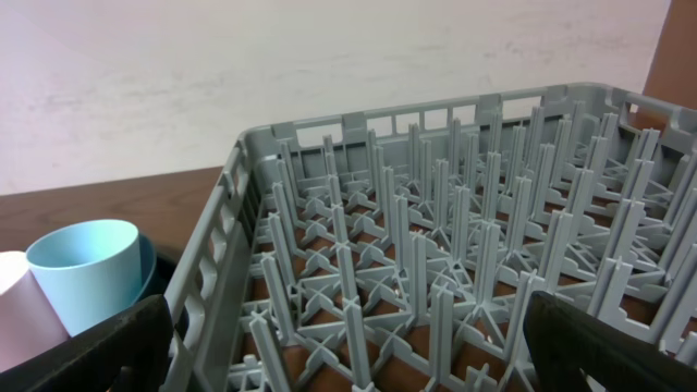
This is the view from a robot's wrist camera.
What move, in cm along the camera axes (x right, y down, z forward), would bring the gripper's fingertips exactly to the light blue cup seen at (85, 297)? (-19.7, 4.4, 17.1)
